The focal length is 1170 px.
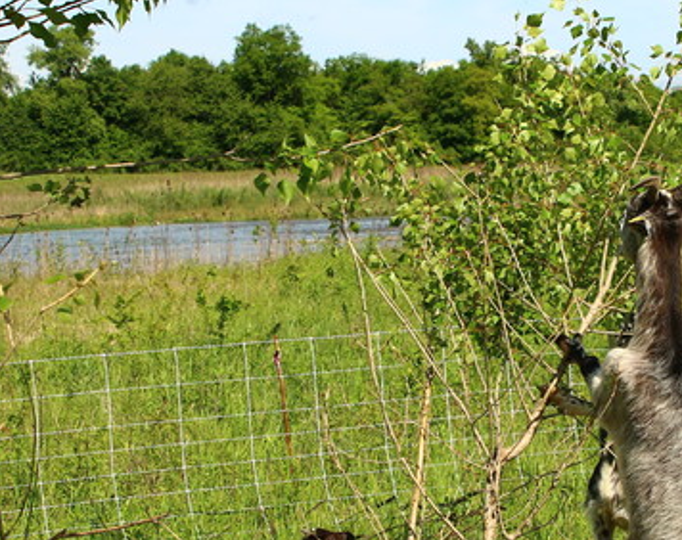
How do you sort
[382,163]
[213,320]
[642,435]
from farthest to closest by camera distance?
[213,320] → [382,163] → [642,435]

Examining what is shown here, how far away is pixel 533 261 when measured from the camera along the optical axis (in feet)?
20.4

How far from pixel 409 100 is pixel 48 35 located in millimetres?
7196

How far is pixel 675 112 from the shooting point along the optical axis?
573 cm

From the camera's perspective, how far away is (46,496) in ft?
24.6

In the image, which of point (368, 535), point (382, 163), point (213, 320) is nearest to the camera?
point (382, 163)

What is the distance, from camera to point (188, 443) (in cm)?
799

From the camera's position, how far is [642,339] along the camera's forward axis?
4664mm

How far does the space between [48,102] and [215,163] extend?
1.81 feet

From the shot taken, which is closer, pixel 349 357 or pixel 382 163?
pixel 382 163

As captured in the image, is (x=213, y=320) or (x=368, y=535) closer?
(x=368, y=535)

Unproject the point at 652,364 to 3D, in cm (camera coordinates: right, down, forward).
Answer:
(122, 37, 457)

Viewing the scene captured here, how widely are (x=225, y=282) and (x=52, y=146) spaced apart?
1148 cm

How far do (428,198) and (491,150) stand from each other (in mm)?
474

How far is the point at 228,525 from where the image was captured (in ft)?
23.3

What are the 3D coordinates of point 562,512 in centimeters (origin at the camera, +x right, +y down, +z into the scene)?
(135, 148, 710)

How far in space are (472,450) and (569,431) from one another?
29.6 inches

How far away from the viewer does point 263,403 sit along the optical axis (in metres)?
9.24

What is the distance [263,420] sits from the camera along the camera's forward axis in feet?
28.8

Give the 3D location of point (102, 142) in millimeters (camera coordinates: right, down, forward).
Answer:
(-835, -443, 4160)

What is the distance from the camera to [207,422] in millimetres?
8729

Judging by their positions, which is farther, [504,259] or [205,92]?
[205,92]

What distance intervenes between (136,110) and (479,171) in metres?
2.24
